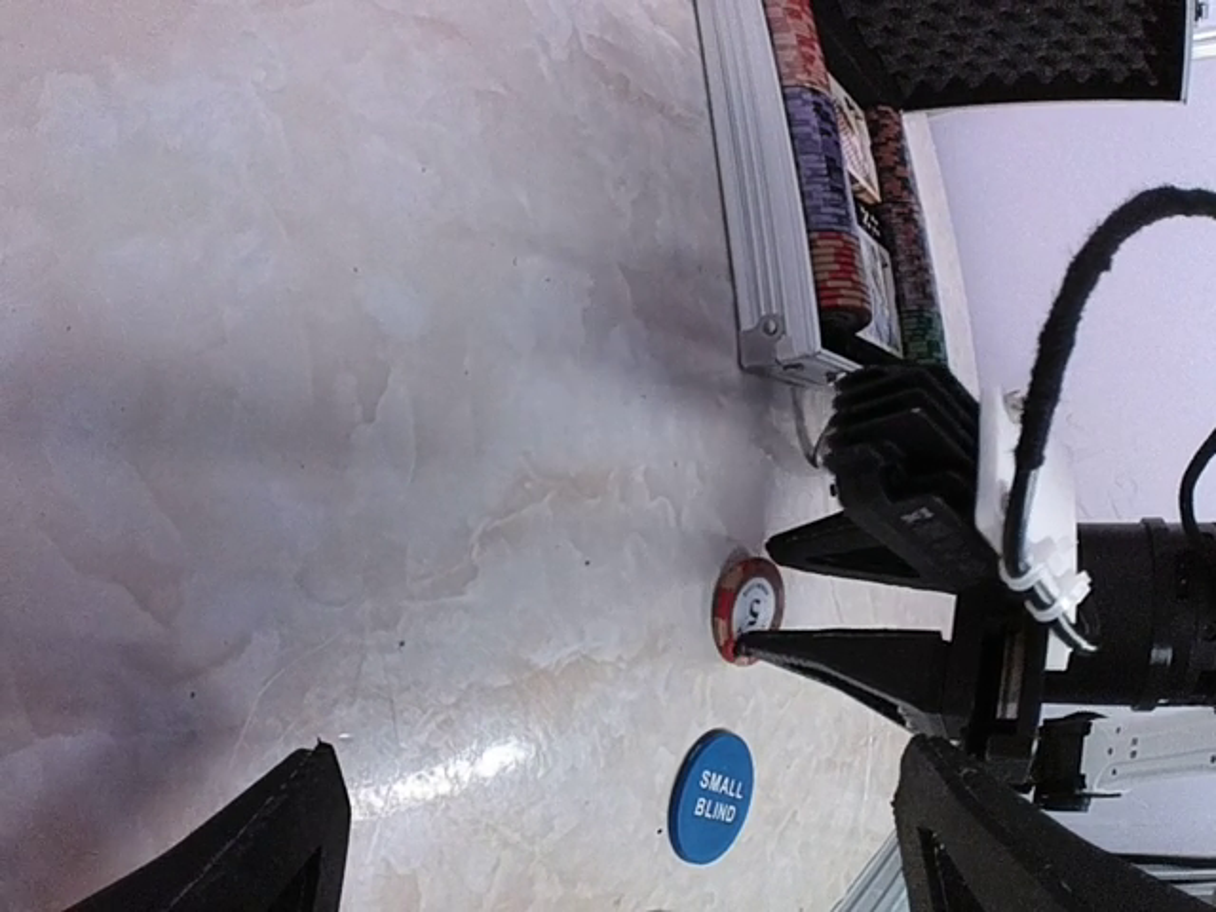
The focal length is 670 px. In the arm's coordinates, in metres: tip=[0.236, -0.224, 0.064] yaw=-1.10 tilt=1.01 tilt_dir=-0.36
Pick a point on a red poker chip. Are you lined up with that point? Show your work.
Red poker chip: pixel (749, 593)
Spot straight below the gripper: (409, 725)
Gap right in the image ≈ 0.137 m
Gap up in the image ≈ 0.022 m
Image right, in the arm's axes = (cos(yaw), sin(yaw)) = (cos(-1.10), sin(-1.10)) = (0.454, -0.891)
Image up, in the arm's axes = (-sin(yaw), cos(yaw)) = (0.891, 0.454)
Move = gap right × image right + gap up × image up = 0.137 × (0.454, -0.891) + 0.022 × (0.891, 0.454) = (0.082, -0.112) m
Target = tip + move = (0.236, -0.224) + (0.082, -0.112) = (0.318, -0.336) m
Length of the move = √(0.082² + (-0.112)²) = 0.139 m
Lined up (within 0.02 m)? 0.139 ≥ 0.02, so no
